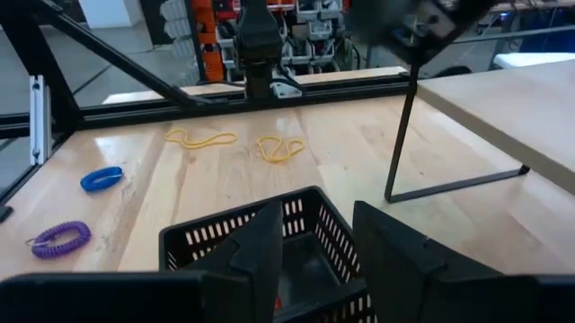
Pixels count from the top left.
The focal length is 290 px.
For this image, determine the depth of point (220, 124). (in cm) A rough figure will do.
~54 centimetres.
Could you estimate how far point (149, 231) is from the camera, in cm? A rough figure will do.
~33 centimetres.
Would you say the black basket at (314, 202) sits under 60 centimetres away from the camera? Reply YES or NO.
YES.
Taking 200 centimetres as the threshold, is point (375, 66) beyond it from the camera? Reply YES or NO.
YES.
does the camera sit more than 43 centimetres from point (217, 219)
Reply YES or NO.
NO.
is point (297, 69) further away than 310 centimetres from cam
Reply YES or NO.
NO.
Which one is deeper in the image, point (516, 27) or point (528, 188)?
Point (516, 27).
